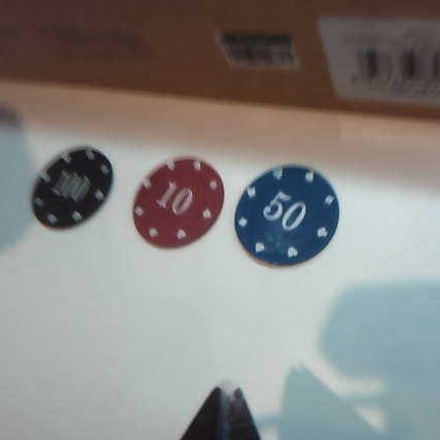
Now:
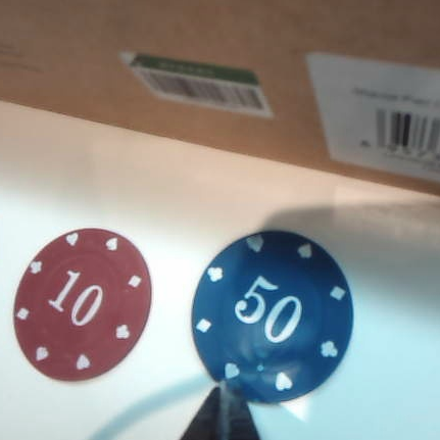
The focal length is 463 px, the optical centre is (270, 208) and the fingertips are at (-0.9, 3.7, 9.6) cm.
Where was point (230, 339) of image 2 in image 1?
[259, 229]
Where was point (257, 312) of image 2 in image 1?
[277, 213]
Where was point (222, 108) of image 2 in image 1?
[269, 68]
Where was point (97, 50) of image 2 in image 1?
[201, 34]
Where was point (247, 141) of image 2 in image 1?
[283, 95]
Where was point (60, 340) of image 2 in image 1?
[165, 223]
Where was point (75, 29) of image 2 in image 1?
[192, 21]
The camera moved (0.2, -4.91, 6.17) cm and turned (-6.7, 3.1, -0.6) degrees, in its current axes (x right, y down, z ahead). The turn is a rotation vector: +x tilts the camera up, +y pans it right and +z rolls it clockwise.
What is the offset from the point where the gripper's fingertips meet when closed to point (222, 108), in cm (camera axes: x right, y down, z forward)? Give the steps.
Match in image 1: (269, 68)
Lens distortion: small
With the camera's turn undone = (269, 68) rotated by (6.7, -3.1, 0.6) degrees = (245, 6)
Shift in y = 6 − 108 = -102 px
Pixels from centre = 6 − 208 = -202 px
Depth = (focal length × move down − pixels from centre × move ahead) ÷ shift = (463 × (-4.91) − (-202) × 6.17) ÷ (-102) = (-2273.33 − (-1246.34)) ÷ (-102) = -1026.99 ÷ (-102) = 10.1 cm
Right of the camera = (x − centre x) × depth ÷ focal length = (222 − 270) × 10.1 ÷ 463 = -1.0 cm
Down from the camera = (y − centre y) × depth ÷ focal length = (108 − 208) × 10.1 ÷ 463 = -2.2 cm
From the fingertips = (right, down, depth) − fingertips = (-1.0, -2.2, 10.1) − (-0.9, 3.7, 9.6) = (-0.1, -5.9, 0.5) cm
Between the fingers? no
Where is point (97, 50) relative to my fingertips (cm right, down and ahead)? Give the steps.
Match in image 1: (201, 34)
Lens distortion: small
With the camera's turn undone = (201, 34) rotated by (6.7, -3.1, 0.6) degrees = (173, -34)
Shift in y = -34 − 50 = -84 px
Pixels from centre = -34 − 208 = -242 px
Depth = (focal length × move down − pixels from centre × move ahead) ÷ shift = (463 × (-4.91) − (-242) × 6.17) ÷ (-84) = (-2273.33 − (-1493.14)) ÷ (-84) = -780.19 ÷ (-84) = 9.3 cm
Right of the camera = (x − centre x) × depth ÷ focal length = (97 − 270) × 9.3 ÷ 463 = -3.5 cm
Down from the camera = (y − centre y) × depth ÷ focal length = (50 − 208) × 9.3 ÷ 463 = -3.2 cm
From the fingertips = (right, down, depth) − fingertips = (-3.5, -3.2, 9.3) − (-0.9, 3.7, 9.6) = (-2.6, -6.9, -0.3) cm
Between the fingers? no
